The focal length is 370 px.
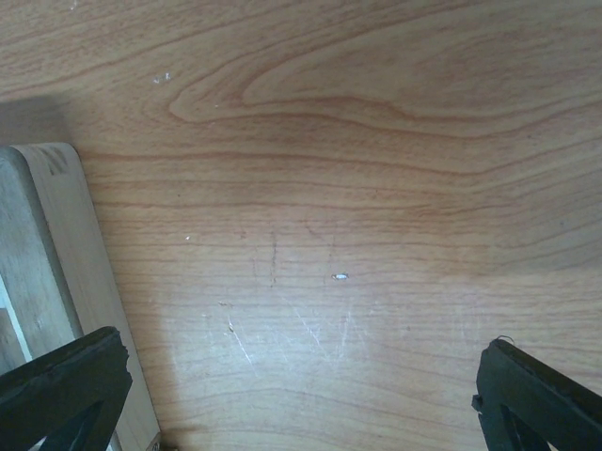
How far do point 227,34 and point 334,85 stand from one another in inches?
1.46

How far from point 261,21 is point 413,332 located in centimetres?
11.3

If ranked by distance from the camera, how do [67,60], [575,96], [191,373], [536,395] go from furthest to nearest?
[191,373]
[67,60]
[575,96]
[536,395]

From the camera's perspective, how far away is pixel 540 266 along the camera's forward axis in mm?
114

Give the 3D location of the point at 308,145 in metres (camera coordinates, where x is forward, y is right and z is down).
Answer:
(0.118, 0.002, -0.025)

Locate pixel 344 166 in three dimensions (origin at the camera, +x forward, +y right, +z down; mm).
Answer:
(117, 14, -18)

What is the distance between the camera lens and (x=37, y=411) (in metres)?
0.064

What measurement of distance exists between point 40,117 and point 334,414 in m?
0.158

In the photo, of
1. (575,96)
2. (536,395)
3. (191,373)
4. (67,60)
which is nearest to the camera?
(536,395)

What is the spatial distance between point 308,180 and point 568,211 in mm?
79

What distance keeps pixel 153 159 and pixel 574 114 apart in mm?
131

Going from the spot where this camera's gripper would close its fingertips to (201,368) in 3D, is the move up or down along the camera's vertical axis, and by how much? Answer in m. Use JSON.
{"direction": "down", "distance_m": 0.026}

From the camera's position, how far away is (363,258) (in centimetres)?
12.5

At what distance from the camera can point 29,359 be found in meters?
0.135

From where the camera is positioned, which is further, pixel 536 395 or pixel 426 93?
pixel 426 93

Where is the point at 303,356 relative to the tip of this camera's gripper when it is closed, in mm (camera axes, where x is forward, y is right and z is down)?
(45, 0, 16)

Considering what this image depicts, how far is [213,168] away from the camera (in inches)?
4.97

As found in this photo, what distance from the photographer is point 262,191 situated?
0.410 feet

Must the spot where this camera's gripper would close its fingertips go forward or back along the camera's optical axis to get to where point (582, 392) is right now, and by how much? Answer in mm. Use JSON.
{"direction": "back", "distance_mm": 30}

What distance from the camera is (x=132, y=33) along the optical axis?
0.390 ft

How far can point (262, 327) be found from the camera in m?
0.140

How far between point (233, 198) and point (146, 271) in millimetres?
49

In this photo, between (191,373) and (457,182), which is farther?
(191,373)

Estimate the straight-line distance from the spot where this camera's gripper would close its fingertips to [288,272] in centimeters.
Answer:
4.0

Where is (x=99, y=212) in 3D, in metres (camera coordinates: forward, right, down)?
(0.140, -0.078, -0.005)

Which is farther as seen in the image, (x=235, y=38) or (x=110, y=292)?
(x=110, y=292)

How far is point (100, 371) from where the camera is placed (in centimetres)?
8.1
